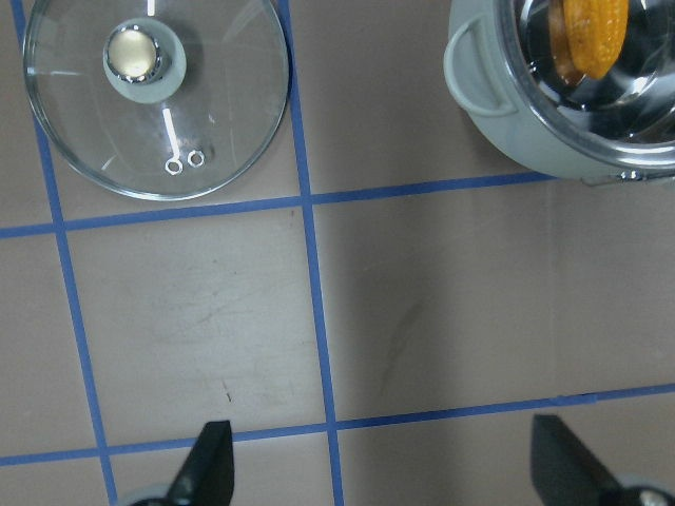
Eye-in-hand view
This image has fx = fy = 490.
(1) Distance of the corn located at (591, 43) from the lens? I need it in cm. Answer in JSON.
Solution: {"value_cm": 37.9}
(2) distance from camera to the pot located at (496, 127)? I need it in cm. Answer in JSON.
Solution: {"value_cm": 37.6}
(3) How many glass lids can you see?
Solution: There is one glass lid.
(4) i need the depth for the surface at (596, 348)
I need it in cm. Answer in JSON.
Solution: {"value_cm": 50.4}
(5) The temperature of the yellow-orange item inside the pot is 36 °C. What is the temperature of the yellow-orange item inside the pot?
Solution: 36 °C
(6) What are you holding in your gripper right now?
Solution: The gripper isn't holding anything.
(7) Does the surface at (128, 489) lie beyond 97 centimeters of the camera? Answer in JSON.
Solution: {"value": false}
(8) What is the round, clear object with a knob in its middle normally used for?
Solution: Covering a pot while cooking
